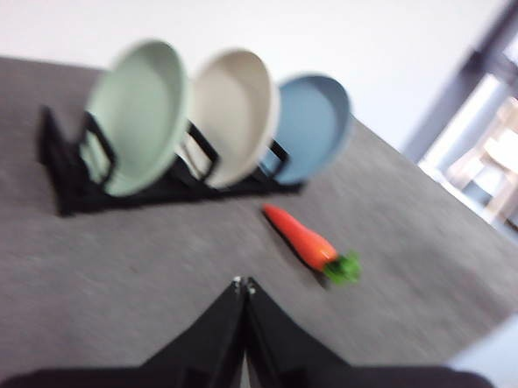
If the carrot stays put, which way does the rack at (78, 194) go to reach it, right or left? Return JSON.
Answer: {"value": "right"}
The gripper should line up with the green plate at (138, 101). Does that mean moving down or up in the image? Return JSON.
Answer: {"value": "up"}
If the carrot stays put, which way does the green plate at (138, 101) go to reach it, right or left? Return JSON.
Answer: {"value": "right"}
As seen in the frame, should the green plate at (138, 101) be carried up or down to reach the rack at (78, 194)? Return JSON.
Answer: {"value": "down"}
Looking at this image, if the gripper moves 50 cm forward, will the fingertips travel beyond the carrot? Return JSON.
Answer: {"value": true}
